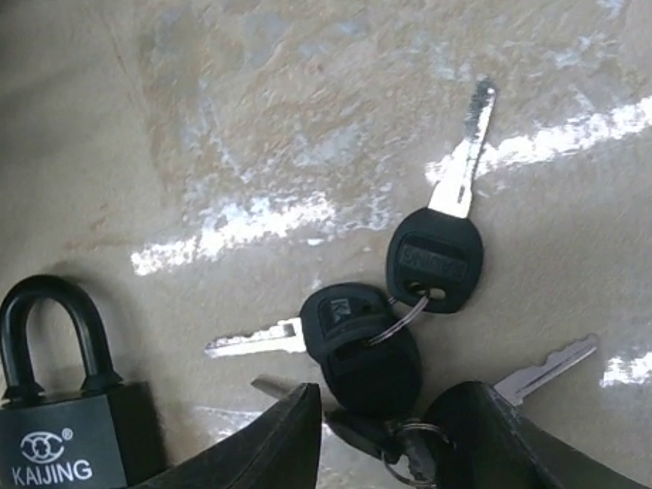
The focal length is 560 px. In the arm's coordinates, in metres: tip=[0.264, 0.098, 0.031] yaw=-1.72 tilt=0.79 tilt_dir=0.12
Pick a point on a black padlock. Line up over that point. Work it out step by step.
Black padlock: pixel (64, 431)
Going straight down, the gripper lands at: (400, 389)
Error right in the picture ≈ -0.106 m
Error up in the picture ≈ -0.018 m
Picture right, in the arm's axes = (cos(yaw), sin(yaw)) = (cos(-1.72), sin(-1.72)) = (-0.149, -0.989)
Picture up, in the arm's axes = (-sin(yaw), cos(yaw)) = (0.989, -0.149)
Move = error right × picture right + error up × picture up = -0.106 × (-0.149, -0.989) + (-0.018) × (0.989, -0.149) = (-0.002, 0.108) m
Target = tip + move = (0.264, 0.098) + (-0.002, 0.108) = (0.262, 0.206) m
Distance to move = √((-0.002)² + 0.108²) = 0.108 m
Lined up before moving (within 0.02 m)? 0.108 ≥ 0.02, so no
